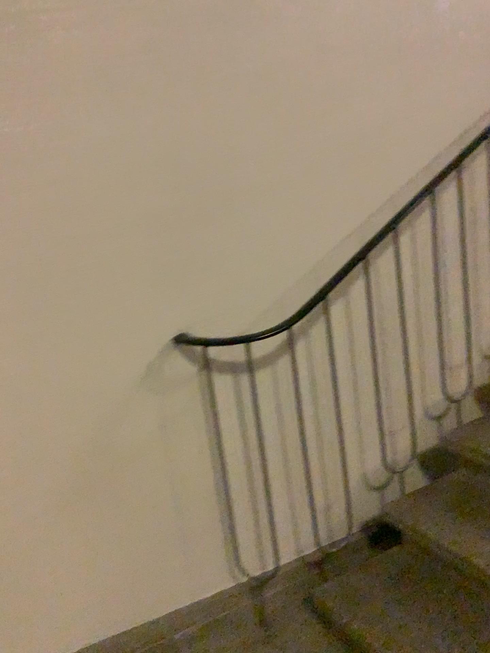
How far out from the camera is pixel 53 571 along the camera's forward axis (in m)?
1.71

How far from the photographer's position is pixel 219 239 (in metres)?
1.78

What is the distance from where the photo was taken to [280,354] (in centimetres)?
193

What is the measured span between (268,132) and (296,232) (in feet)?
1.13

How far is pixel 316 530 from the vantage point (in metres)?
2.01

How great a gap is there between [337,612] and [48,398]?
110 centimetres

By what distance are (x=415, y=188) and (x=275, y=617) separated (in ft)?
5.35

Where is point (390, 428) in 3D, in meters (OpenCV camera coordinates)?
(0.59, 0.44, 2.20)

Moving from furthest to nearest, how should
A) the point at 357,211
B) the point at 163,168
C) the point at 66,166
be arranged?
the point at 357,211
the point at 163,168
the point at 66,166

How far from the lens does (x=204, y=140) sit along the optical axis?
1.72 metres

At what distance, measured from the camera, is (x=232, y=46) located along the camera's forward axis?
1.71 meters

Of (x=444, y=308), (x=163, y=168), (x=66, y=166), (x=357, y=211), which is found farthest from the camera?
(x=444, y=308)

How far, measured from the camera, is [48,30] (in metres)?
1.50

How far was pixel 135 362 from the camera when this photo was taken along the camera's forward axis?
1719mm

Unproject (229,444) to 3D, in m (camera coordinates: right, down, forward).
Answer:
(-0.05, 0.44, 1.90)

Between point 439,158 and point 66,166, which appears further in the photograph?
point 439,158

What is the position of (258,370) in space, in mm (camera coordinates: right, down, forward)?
(49, 177, 1903)

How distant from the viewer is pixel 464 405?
234 centimetres

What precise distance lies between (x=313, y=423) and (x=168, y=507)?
1.98 ft

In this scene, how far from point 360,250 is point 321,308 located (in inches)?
10.4

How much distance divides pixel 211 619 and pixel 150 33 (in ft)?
6.27

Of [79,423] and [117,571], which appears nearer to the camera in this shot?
[79,423]

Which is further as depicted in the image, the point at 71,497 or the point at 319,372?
the point at 319,372
